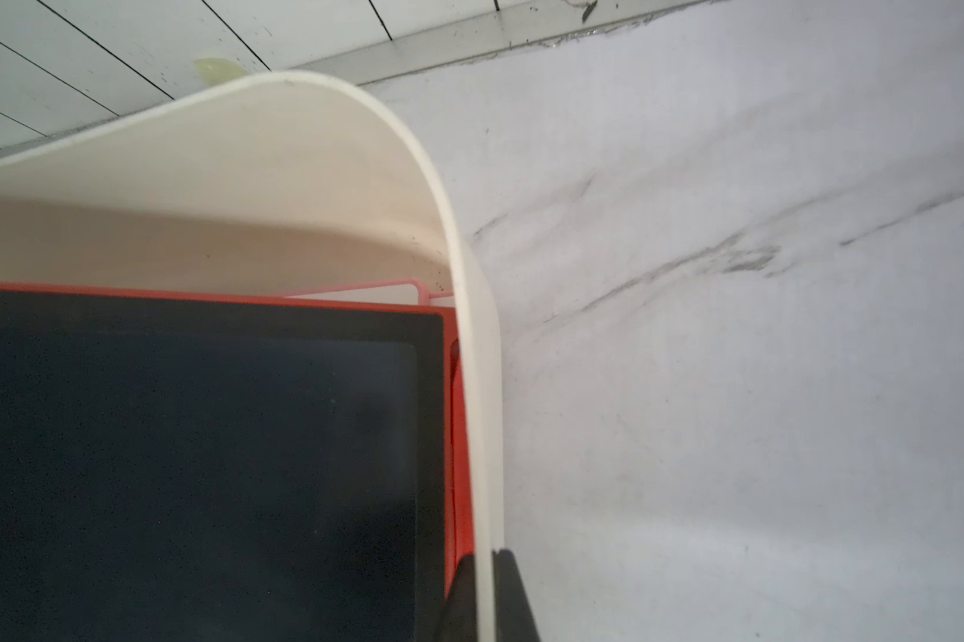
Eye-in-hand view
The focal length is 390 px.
Q: To grab the storage box located at (x=231, y=175), do I steer left or right?
A: left
Q: For the storage box located at (x=231, y=175), give the up-or-down offset from the gripper's boresight in the wrist image. (Unit: millimetres)
A: up: 80
Q: fingertips to the storage box located at (x=231, y=175), forward component along the gripper's axis only? (Unit: millimetres) Leave out the unit.
A: 47
